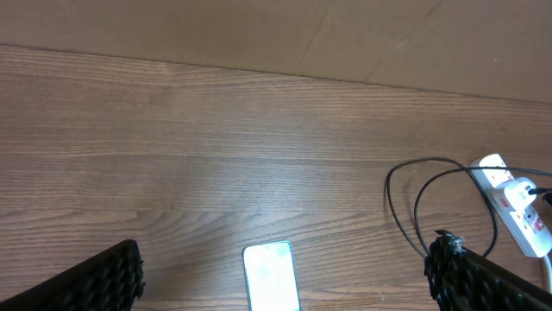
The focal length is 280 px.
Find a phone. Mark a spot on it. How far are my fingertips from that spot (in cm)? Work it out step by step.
Where the fingertips would meet: at (274, 255), depth ≈ 9.5 cm
Phone: at (272, 292), depth ≈ 42.2 cm
Ahead = object depth - fingertip depth = 42.2 - 9.5 = 32.7 cm
Right of the fingertips ≈ -0.5 cm
Down from the fingertips ≈ 17.2 cm
Straight-line distance = sqrt(ahead^2 + right^2 + down^2) = sqrt(32.7^2 + (-0.5)^2 + 17.2^2) = 37.0 cm
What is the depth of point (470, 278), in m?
0.076
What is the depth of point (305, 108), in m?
0.522
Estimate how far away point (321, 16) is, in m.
0.397
